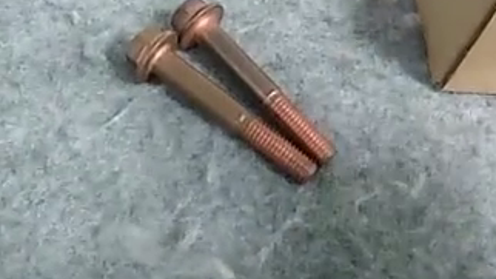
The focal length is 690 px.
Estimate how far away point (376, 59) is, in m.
0.27
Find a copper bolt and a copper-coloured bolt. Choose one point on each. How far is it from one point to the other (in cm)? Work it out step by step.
Copper bolt: at (194, 19), depth ~ 24.5 cm
Copper-coloured bolt: at (154, 54), depth ~ 23.7 cm
Difference across the image ~ 1.9 cm
Depth difference = 24.5 - 23.7 = 0.8 cm
Distance = sqrt(difference across the image**2 + depth difference**2) = sqrt(1.9**2 + 0.8**2) = 2.1 cm
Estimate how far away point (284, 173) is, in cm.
23.5
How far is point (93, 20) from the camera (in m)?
0.25
